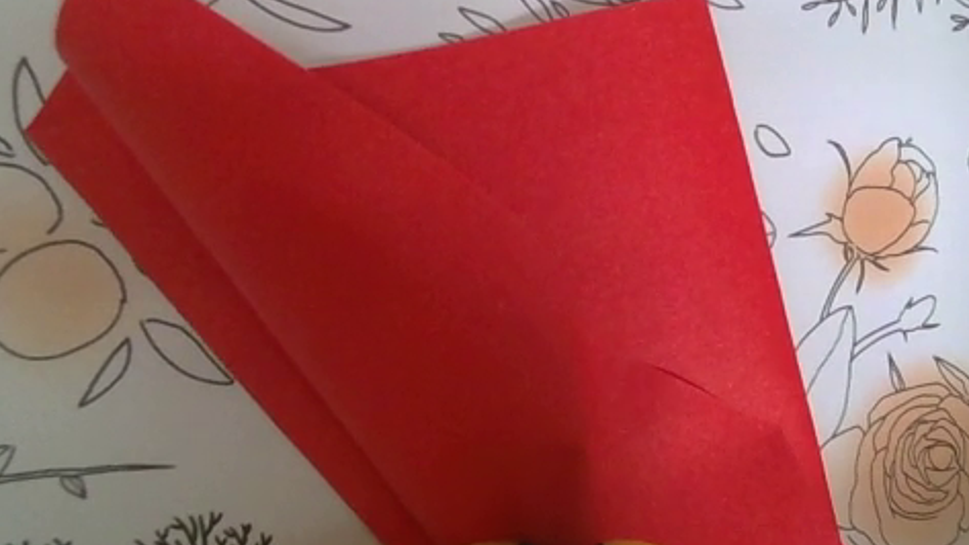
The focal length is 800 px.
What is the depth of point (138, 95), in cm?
7.8
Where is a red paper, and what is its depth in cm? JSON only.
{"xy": [480, 265], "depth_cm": 8.7}
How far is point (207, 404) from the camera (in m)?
0.083
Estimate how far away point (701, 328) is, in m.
0.101
